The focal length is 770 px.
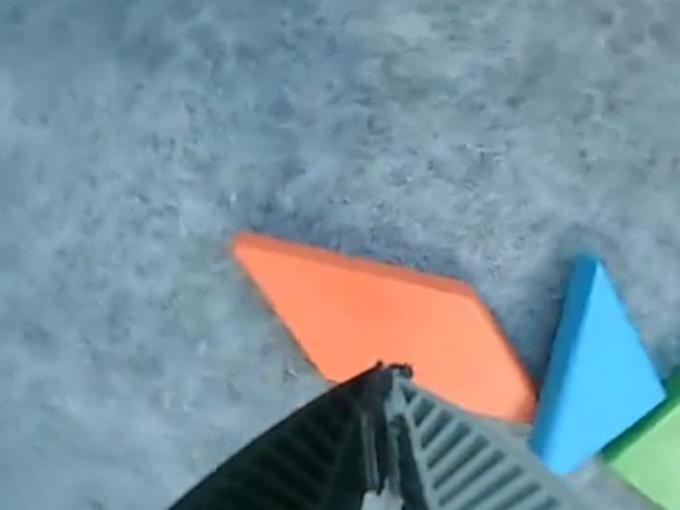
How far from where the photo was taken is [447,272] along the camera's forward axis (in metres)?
0.15

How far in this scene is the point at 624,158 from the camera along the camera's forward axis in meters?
0.14

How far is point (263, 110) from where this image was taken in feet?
0.48

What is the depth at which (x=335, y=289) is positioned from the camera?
0.15 m

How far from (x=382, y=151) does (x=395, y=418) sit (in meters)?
0.05

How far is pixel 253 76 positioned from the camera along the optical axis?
14.5 centimetres

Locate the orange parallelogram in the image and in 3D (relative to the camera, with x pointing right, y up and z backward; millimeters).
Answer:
(376, 318), at (7, -12, -150)

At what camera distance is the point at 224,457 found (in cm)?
17.7

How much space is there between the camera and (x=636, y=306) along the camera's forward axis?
15.0 centimetres

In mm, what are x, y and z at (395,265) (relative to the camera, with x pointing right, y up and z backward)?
(11, -2, -154)

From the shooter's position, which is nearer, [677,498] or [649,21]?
[649,21]

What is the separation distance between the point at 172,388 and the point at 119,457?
0.077ft

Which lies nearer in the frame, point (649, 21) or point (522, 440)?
point (649, 21)

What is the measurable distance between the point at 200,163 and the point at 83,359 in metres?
0.05

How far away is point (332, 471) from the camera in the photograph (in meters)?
0.10

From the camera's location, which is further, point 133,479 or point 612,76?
point 133,479

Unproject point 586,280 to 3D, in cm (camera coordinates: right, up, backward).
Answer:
(4.6, -0.5, -14.3)

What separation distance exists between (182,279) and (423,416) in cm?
6.9
